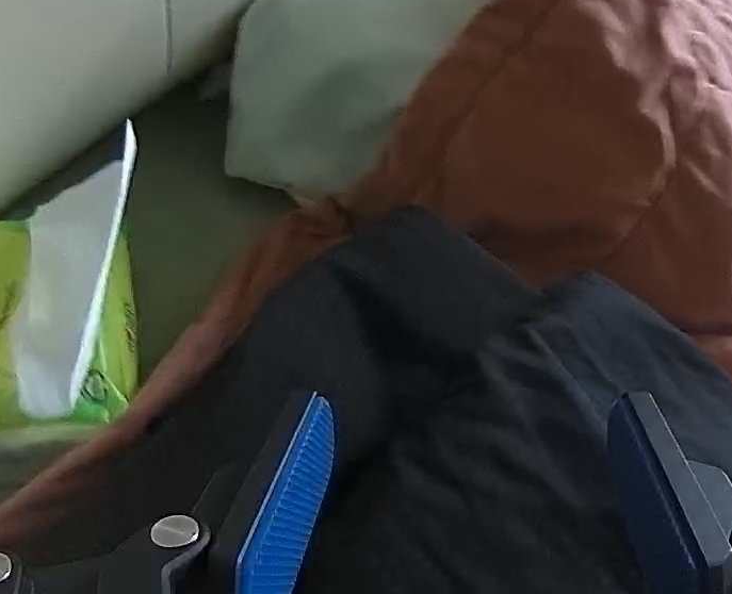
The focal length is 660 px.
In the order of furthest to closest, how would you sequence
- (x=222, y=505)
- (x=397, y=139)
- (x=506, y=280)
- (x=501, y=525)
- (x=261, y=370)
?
(x=397, y=139)
(x=506, y=280)
(x=261, y=370)
(x=501, y=525)
(x=222, y=505)

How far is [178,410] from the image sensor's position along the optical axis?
20.2 centimetres

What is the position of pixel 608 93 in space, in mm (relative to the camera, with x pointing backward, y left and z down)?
(-335, -134, -113)

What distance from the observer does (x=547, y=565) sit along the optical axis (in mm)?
163

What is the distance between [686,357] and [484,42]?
0.688 feet

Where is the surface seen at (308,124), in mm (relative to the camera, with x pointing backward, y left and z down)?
(-376, 35, -100)

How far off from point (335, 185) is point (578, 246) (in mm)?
145

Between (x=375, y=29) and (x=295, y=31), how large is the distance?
0.157ft

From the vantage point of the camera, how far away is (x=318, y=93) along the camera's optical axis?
36.8cm

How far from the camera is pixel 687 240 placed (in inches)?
13.74

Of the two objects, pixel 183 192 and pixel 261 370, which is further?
pixel 183 192

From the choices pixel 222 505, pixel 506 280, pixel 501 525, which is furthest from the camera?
pixel 506 280

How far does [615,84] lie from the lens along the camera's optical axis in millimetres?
334

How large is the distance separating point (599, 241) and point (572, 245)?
0.02 m

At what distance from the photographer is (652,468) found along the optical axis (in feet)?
0.30

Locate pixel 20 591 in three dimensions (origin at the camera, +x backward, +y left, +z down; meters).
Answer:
(-0.070, 0.045, 0.038)

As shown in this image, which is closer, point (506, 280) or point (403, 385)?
point (403, 385)

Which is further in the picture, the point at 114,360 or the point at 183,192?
the point at 183,192

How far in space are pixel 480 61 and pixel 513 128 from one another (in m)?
0.04

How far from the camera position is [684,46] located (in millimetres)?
352

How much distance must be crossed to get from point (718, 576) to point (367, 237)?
0.21 metres

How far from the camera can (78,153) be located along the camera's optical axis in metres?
0.35

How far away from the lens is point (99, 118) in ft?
1.10
